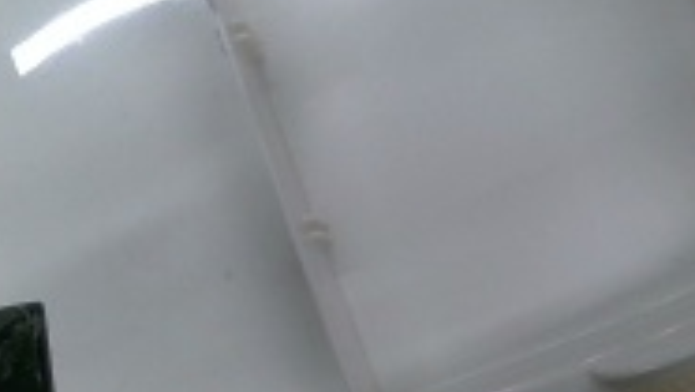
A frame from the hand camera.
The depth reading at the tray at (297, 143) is 16 centimetres.
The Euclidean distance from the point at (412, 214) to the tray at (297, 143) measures 3 centimetres.
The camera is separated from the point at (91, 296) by 16 centimetres.
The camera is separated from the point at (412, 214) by 16 centimetres.
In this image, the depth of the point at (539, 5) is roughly 16 centimetres.
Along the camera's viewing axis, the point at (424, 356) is 15 centimetres out.
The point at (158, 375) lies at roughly 16 centimetres from the camera.
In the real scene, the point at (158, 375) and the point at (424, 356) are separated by 5 centimetres, point to point.
